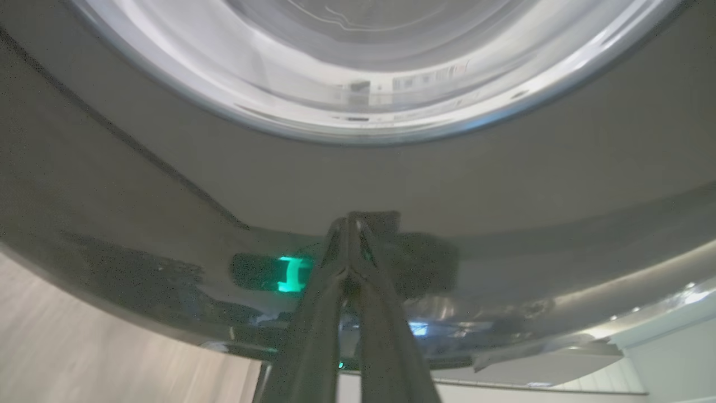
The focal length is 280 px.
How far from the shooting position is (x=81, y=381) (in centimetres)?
50.2

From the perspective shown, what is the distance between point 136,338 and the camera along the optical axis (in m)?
0.663

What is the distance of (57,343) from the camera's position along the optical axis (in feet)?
1.489

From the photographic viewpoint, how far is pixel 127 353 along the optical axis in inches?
24.61

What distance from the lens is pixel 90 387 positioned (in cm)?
51.5

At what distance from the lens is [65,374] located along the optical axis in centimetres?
46.8

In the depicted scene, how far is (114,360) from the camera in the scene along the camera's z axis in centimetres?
58.7

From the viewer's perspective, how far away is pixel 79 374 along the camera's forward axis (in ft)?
1.584
